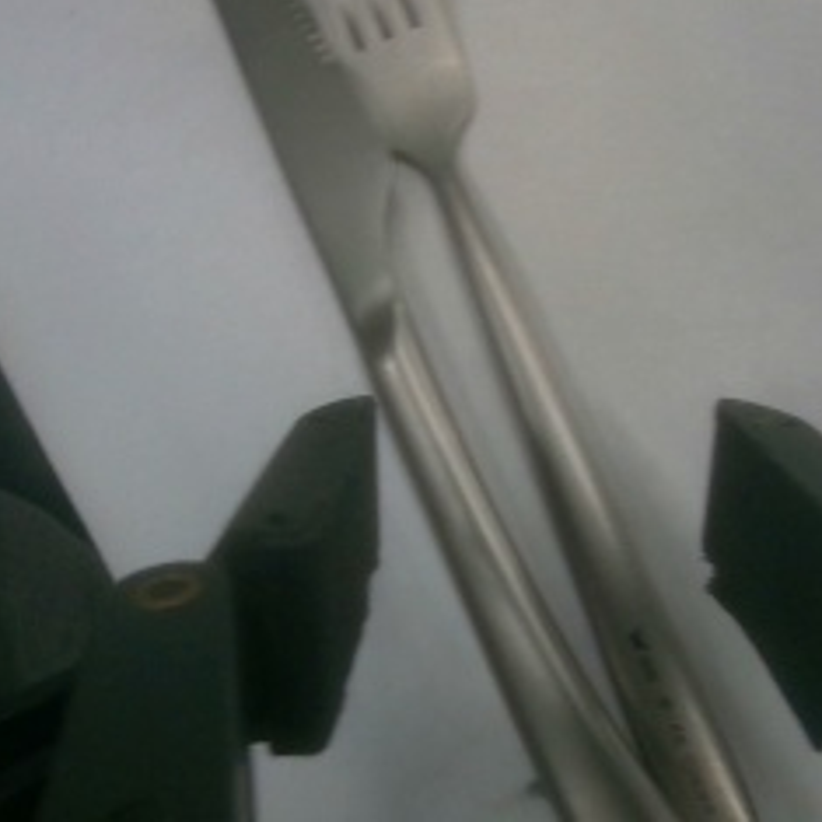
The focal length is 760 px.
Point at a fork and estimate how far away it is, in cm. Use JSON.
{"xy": [386, 22], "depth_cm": 15.4}
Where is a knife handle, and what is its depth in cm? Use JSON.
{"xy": [603, 788], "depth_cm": 12.2}
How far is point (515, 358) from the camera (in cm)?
13.8
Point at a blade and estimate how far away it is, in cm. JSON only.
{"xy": [320, 127], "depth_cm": 15.2}
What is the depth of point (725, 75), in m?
0.14
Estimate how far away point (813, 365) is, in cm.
13.0
